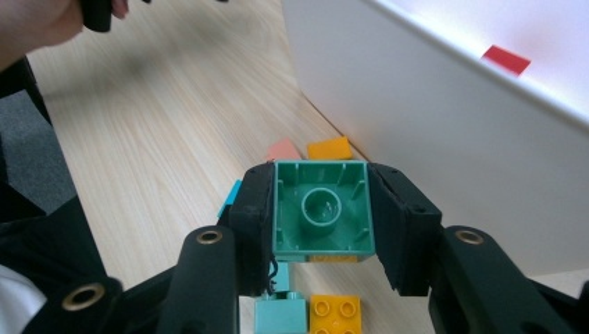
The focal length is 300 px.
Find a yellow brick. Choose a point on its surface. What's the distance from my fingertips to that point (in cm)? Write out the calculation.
Where the fingertips would meet: at (317, 184), depth ≈ 11.2 cm
Yellow brick: at (329, 149), depth ≈ 22.8 cm
Forward = object depth - fingertip depth = 22.8 - 11.2 = 11.6 cm
Right of the fingertips ≈ 1.8 cm
Down from the fingertips ≈ -1.9 cm
Distance = sqrt(forward^2 + right^2 + down^2) = sqrt(11.6^2 + 1.8^2 + (-1.9)^2) = 11.9 cm
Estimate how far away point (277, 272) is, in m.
0.19
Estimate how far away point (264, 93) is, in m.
0.30
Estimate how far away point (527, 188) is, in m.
0.12
